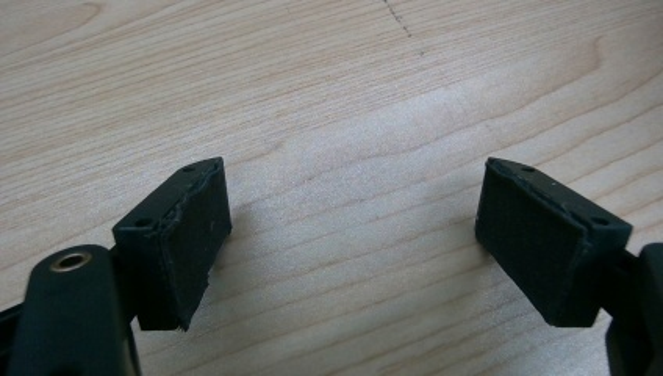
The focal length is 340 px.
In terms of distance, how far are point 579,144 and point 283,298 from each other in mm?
112

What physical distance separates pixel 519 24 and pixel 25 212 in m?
0.194

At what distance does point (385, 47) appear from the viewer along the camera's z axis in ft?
0.445

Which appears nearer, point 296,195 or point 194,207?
point 194,207

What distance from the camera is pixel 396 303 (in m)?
0.095

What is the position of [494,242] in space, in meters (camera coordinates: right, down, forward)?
(0.042, 0.014, 0.087)

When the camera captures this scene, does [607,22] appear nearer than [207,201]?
No

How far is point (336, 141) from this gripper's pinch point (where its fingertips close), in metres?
0.015

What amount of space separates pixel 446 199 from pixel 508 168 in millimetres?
28

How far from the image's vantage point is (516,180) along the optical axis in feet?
0.256

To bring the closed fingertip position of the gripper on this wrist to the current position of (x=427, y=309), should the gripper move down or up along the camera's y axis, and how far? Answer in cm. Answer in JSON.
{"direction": "down", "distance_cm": 3.8}

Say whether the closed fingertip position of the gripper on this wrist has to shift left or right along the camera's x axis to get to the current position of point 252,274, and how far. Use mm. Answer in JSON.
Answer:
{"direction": "left", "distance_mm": 28}

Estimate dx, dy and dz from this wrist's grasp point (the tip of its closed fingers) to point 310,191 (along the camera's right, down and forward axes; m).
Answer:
(-0.012, 0.006, 0.002)

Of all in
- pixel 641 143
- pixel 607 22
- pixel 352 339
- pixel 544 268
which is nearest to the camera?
pixel 544 268

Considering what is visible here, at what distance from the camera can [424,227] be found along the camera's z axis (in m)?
0.105

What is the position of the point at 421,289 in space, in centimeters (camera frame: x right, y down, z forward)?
(2.6, 2.9, 9.7)

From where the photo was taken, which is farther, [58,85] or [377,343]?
[58,85]

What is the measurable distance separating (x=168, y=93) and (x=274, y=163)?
2.00 inches

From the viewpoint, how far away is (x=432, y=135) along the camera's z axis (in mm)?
119

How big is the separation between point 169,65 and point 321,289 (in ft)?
0.337

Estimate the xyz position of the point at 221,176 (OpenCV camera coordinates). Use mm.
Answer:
(-29, -3, 88)

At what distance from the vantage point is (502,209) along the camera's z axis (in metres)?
0.083

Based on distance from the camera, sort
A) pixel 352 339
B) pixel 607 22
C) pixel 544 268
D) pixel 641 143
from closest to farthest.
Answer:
1. pixel 544 268
2. pixel 352 339
3. pixel 641 143
4. pixel 607 22

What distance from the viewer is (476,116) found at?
122 mm

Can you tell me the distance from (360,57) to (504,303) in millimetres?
100

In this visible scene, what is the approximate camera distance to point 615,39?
139mm

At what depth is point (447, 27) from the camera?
0.141 m
